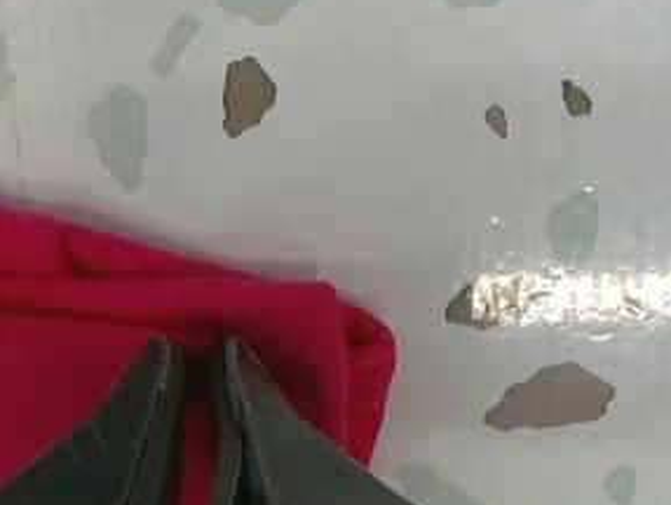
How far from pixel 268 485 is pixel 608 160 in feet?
0.28

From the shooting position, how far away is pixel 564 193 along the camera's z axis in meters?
0.15

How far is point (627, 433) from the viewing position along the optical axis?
16.4 cm

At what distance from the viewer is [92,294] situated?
0.15m

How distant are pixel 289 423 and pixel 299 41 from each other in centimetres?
6.4

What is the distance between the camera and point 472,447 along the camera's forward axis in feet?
0.54

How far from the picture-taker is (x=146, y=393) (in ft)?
0.39

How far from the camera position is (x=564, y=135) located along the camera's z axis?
148 mm

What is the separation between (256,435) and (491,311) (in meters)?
0.07

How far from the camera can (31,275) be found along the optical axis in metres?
0.15

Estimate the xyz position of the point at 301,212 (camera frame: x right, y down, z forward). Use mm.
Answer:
(-6, -7, 152)

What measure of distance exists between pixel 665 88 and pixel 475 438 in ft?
0.21

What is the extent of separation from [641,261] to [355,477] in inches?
3.21

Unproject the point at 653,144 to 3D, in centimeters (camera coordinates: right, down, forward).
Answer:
(4.8, -1.6, 14.8)

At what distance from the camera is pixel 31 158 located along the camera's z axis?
0.15 metres

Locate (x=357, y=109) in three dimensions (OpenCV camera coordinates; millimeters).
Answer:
(3, -22, 146)

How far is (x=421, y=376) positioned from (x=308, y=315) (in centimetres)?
2.5

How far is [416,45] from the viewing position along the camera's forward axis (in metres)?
0.14
